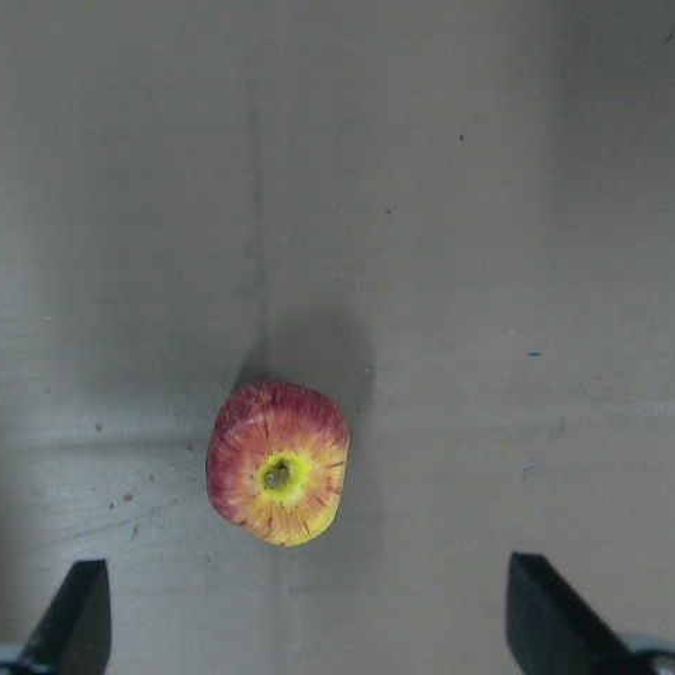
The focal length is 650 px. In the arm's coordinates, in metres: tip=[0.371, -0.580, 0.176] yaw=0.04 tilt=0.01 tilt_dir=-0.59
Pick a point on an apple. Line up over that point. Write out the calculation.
Apple: pixel (276, 457)
Spot straight below the gripper: (285, 447)
Error right in the image ~ -0.004 m
Error up in the image ~ -0.005 m
Image right, in the arm's axes = (cos(yaw), sin(yaw)) = (cos(0.04), sin(0.04)) = (0.999, 0.040)
Image up, in the arm's axes = (-sin(yaw), cos(yaw)) = (-0.040, 0.999)
Move = error right * image right + error up * image up = -0.004 * (0.999, 0.040) + (-0.005) * (-0.040, 0.999) = (-0.004, -0.005) m
Target = tip + move = (0.371, -0.580) + (-0.004, -0.005) = (0.367, -0.585) m
Distance to move = sqrt((-0.004)**2 + (-0.005)**2) = 0.006 m
Lined up before moving (within 0.02 m)? 0.006 < 0.02, so yes
